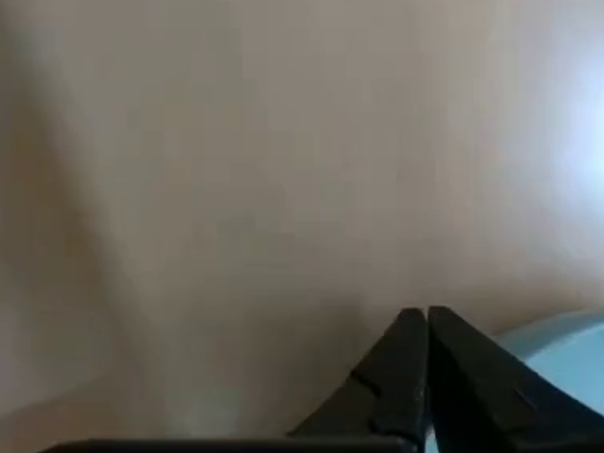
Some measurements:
pixel (8, 248) vs pixel (143, 432) nearer	pixel (8, 248)
farthest of pixel (180, 420) and pixel (18, 275)	pixel (180, 420)
camera range to pixel (493, 63)	0.127 m
distance camera to pixel (42, 355)	0.134 m
true distance pixel (180, 420) to pixel (493, 63)	0.127 m
pixel (558, 156) depth (from camera)	0.140 m
straight-line distance pixel (42, 355) to pixel (558, 156)	0.144 m
pixel (8, 248)–pixel (143, 432) distance	0.059 m
